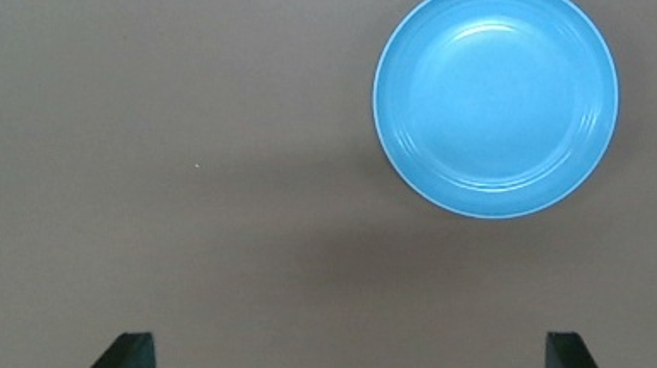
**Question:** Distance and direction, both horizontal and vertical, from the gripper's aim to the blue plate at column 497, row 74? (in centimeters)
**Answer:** 9.5 cm right, then 4.8 cm up

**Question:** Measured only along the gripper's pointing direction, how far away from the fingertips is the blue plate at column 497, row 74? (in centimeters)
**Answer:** ~39.3 cm

